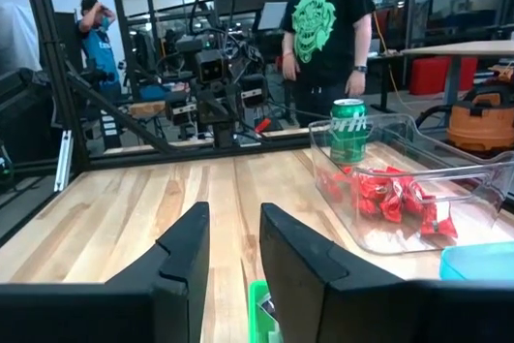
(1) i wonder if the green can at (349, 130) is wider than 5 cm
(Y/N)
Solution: Y
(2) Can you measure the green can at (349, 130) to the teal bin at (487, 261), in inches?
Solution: Roughly 14.2 in.
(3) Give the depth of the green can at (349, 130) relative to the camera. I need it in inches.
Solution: Looks like 23.1 in.
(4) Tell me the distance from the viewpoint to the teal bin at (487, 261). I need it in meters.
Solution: Around 0.258 m.
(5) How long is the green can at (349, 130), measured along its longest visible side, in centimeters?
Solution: Approximately 12.4 cm.
